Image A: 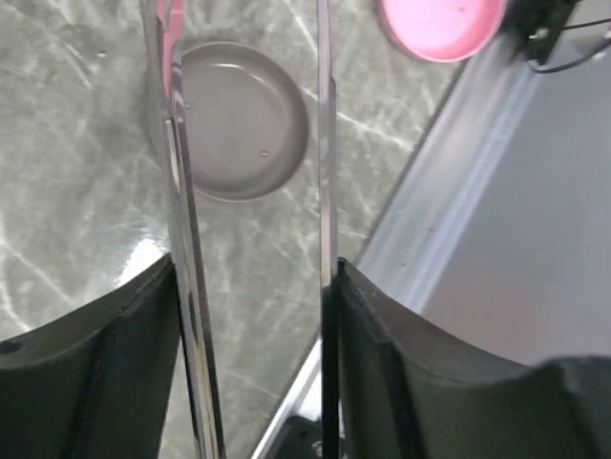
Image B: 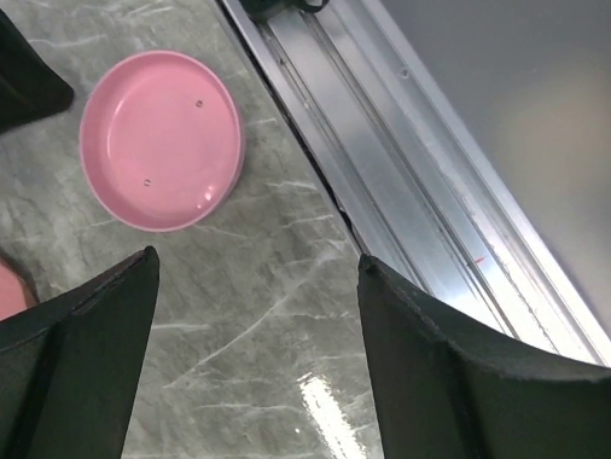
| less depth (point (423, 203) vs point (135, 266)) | Point (135, 266) |
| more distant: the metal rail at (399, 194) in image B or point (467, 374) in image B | The metal rail at (399, 194) in image B |
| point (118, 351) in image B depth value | 11.4 centimeters |
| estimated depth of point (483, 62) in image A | 45.7 centimeters |
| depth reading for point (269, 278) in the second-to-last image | 37.9 centimeters |
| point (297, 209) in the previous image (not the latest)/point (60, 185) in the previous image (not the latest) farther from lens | Point (297, 209) in the previous image (not the latest) |
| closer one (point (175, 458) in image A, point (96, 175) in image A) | Point (96, 175) in image A |
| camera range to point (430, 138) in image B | 29.2 centimeters |
